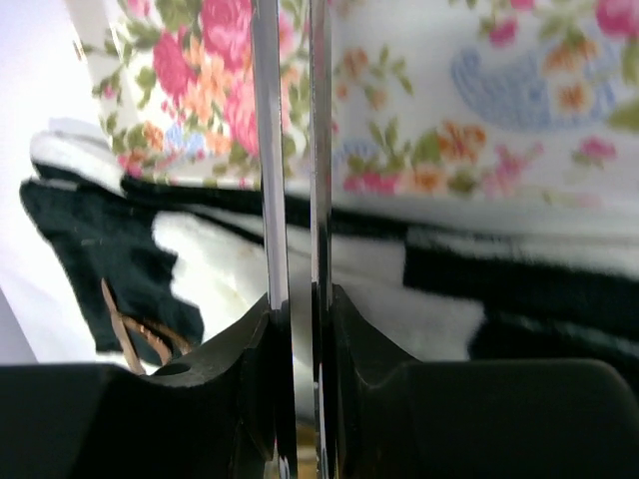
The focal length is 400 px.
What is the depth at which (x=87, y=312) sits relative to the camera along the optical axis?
0.299m

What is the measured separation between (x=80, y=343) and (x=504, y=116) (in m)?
0.471

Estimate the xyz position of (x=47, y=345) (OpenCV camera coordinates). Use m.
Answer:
(-0.369, 0.139, 0.526)

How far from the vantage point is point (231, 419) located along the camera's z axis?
0.232 feet

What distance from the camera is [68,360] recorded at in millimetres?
492

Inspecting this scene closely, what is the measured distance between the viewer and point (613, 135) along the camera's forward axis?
100 millimetres

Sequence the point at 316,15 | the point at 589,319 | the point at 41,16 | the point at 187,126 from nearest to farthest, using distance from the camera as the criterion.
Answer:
the point at 589,319
the point at 316,15
the point at 187,126
the point at 41,16

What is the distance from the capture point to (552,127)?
0.350 ft

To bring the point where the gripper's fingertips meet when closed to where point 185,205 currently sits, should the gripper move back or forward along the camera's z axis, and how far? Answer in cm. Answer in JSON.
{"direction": "forward", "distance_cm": 3.4}

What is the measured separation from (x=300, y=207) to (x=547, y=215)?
83 millimetres

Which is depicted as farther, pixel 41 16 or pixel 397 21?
pixel 41 16

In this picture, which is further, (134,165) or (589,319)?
(134,165)

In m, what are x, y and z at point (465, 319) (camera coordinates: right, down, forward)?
(0.044, 0.024, 0.121)

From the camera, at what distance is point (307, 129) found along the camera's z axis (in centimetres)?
15.0

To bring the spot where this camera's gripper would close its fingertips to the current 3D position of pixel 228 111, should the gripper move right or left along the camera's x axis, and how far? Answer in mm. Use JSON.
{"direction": "left", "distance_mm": 35}

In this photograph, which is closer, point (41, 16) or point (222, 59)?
point (222, 59)

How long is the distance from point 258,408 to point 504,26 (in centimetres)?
11.9

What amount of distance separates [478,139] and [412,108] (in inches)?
0.91

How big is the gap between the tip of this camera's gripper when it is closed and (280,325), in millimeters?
37

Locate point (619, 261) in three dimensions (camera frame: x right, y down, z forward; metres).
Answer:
(0.078, 0.005, 0.103)

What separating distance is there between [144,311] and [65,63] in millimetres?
157

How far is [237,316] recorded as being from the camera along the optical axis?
0.202 meters

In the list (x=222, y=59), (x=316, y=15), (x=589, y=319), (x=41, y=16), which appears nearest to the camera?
(x=589, y=319)

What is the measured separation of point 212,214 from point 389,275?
86 millimetres

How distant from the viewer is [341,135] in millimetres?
145

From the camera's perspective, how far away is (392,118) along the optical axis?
132 mm

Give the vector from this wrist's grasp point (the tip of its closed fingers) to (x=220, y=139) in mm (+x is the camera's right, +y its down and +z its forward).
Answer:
(-41, -66, 29)
